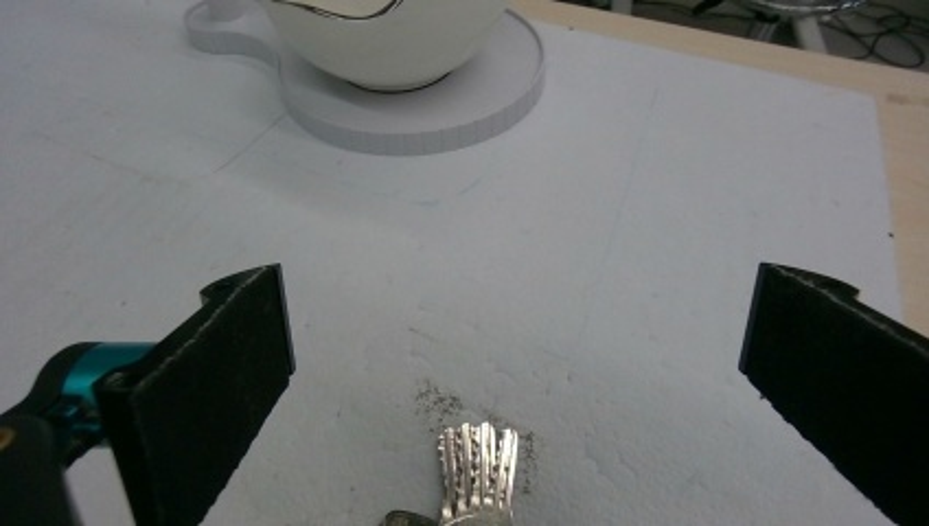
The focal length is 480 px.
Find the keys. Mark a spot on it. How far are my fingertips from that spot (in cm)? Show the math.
Where the fingertips would meet: pixel (501, 290), depth ≈ 11.2 cm
Keys: pixel (476, 474), depth ≈ 16.2 cm
Forward = object depth - fingertip depth = 16.2 - 11.2 = 5.0 cm
Right of the fingertips ≈ -0.5 cm
Down from the fingertips ≈ 6.6 cm
Distance = √(forward² + right² + down²) = √(5.0² + (-0.5)² + 6.6²) = 8.3 cm
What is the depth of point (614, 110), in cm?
29.1
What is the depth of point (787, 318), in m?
0.083
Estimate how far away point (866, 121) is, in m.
0.285
